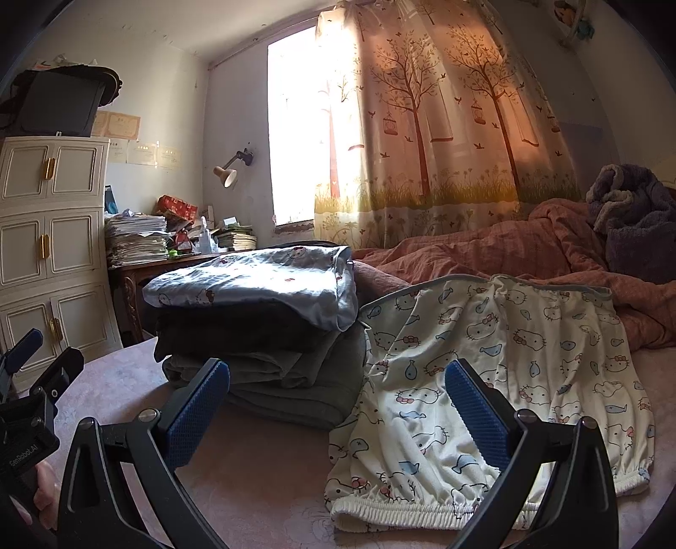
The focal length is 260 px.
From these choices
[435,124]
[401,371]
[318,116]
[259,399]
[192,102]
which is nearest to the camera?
[259,399]

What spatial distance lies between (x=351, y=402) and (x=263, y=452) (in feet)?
0.348

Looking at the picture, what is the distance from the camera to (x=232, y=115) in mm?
1555

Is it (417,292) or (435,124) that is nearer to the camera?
(417,292)

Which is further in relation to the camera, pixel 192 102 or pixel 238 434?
pixel 192 102

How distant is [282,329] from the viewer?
25.5 centimetres

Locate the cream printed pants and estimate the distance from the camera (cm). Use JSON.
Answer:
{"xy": [507, 363], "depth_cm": 26.7}

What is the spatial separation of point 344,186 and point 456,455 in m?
1.298

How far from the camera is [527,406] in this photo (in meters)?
0.202

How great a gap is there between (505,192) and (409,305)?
103.2 cm

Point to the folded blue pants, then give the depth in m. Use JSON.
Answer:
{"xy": [262, 281], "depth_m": 0.286}

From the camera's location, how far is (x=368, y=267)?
1.650 feet

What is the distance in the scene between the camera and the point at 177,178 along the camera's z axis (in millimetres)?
1511

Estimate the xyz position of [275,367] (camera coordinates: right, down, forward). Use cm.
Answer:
(-6.5, 8.6, 25.3)

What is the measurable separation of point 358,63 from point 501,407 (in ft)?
5.480

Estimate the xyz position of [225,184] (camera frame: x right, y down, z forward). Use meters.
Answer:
(-0.694, -0.619, 1.409)

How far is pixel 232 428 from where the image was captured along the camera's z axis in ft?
0.788

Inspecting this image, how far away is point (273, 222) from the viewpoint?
5.094ft

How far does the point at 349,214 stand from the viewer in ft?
4.254

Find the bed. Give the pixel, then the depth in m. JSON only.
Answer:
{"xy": [262, 473], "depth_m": 0.175}
